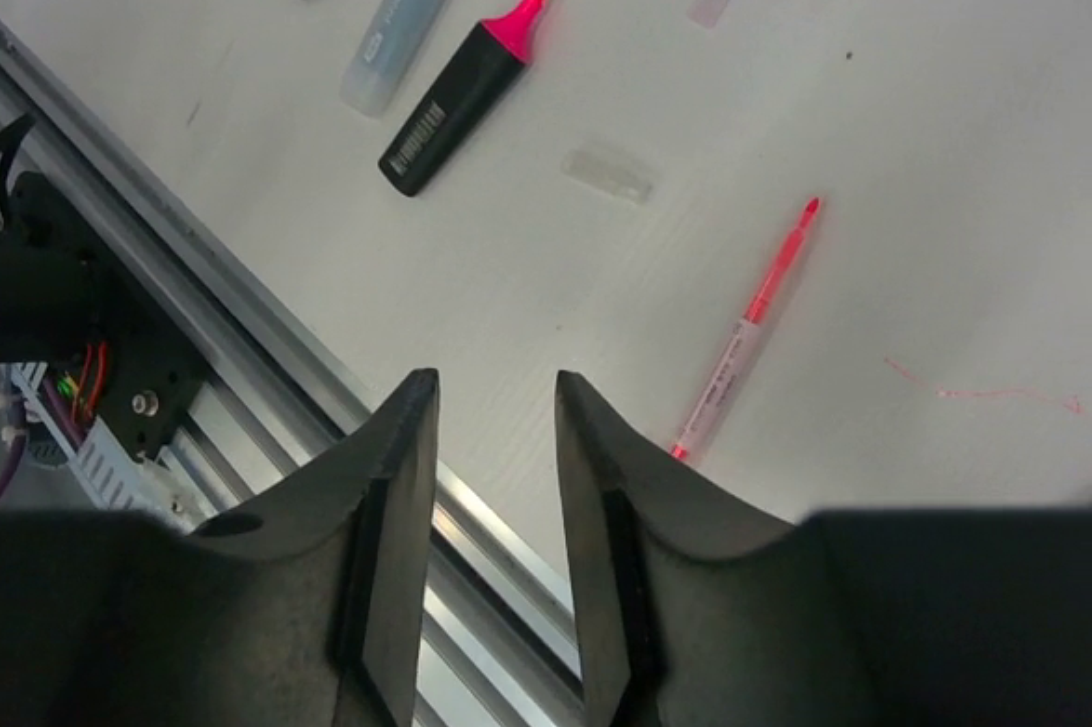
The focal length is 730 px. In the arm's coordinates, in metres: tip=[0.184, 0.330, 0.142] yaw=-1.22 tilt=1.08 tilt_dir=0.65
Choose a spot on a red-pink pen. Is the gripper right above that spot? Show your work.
Red-pink pen: at (692, 443)
Where the gripper would land: (672, 387)
Error right in the picture ≈ 0.007 m
Error up in the picture ≈ -0.019 m
Picture right, in the arm's axes = (cos(yaw), sin(yaw)) = (cos(-1.22), sin(-1.22)) = (0.344, -0.939)
Picture up, in the arm's axes = (-sin(yaw), cos(yaw)) = (0.939, 0.344)
Move = error right * picture right + error up * picture up = 0.007 * (0.344, -0.939) + (-0.019) * (0.939, 0.344) = (-0.015, -0.013) m
New position = tip + move = (0.184, 0.330) + (-0.015, -0.013) = (0.169, 0.317) m
Length of the move = sqrt((-0.015)^2 + (-0.013)^2) = 0.01985 m
Lined up (within 0.02 m)? 0.01985 < 0.02, so yes
